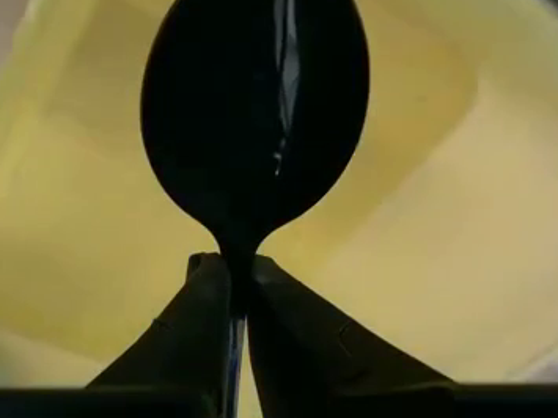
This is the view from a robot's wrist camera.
In three-dimensional space, how far apart are the dark spoon located at x=258, y=82 and point x=189, y=293?
Approximately 3.9 centimetres
Distance of the dark spoon located at x=258, y=82 from the lens?
Approximately 9.2 centimetres
Guess how far point x=346, y=360 is from the lens.
Approximately 6.6 centimetres
